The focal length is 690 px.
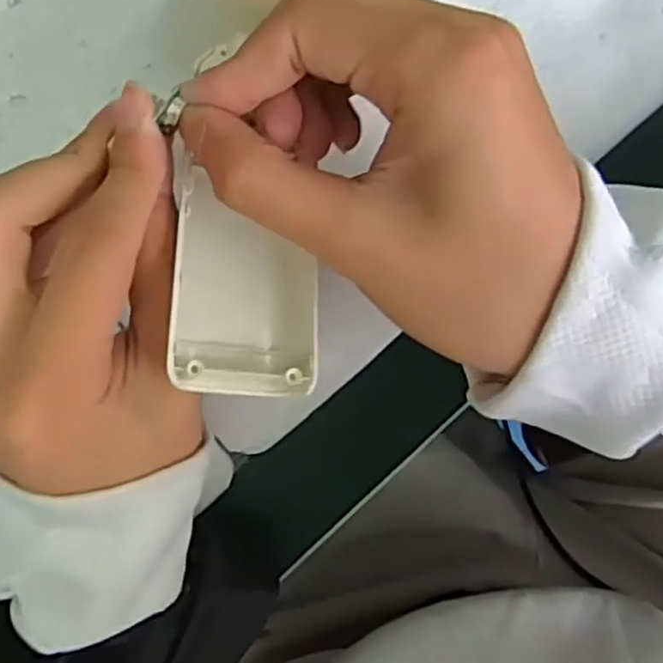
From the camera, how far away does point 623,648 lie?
35.2 cm

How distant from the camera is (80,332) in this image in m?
0.168

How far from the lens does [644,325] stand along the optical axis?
0.577ft

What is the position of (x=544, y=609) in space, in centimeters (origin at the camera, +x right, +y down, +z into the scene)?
(9.5, 12.3, 36.4)

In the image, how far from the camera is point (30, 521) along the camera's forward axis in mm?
190

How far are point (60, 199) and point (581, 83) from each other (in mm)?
214

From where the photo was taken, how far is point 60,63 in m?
0.253

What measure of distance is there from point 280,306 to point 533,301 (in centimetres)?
7.2

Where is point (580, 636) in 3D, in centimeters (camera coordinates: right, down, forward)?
(10.8, 13.1, 35.6)

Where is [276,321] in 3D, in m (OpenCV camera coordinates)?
(-0.018, -0.005, 0.207)

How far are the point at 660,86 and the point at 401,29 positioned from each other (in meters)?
0.177

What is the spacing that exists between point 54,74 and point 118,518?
17.3 centimetres

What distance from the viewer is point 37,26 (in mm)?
250

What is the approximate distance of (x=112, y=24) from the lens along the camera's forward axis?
0.834ft

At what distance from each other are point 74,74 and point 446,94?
6.86 inches

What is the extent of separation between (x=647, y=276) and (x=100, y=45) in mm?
212

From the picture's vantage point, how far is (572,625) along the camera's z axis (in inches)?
14.11

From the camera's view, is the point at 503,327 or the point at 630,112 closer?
the point at 503,327

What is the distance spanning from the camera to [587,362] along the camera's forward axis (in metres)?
0.179
